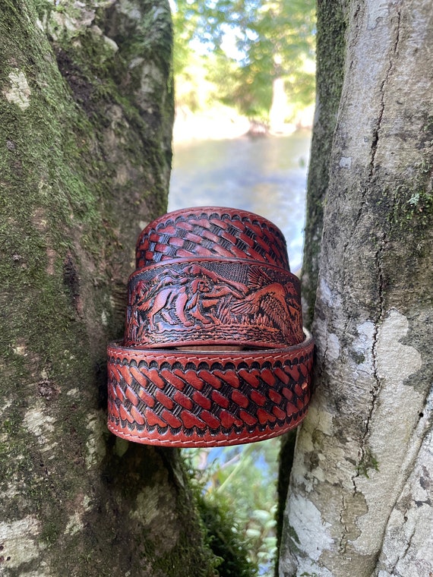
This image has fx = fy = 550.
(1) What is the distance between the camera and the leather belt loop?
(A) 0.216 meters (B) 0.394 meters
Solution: A
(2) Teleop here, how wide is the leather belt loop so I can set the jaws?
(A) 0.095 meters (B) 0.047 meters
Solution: A
